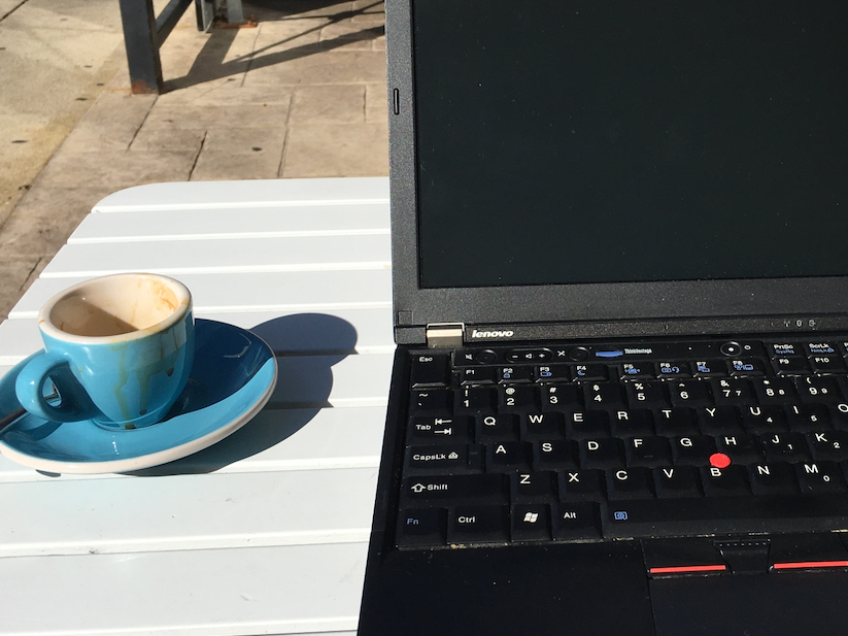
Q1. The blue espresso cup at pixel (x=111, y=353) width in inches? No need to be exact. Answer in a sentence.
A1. A gripper closing on the blue espresso cup at pixel (x=111, y=353) needs an opening of about 3 in.

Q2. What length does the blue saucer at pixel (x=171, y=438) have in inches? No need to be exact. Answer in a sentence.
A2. In the real world, the longest dimension of the blue saucer at pixel (x=171, y=438) is about 5 in.

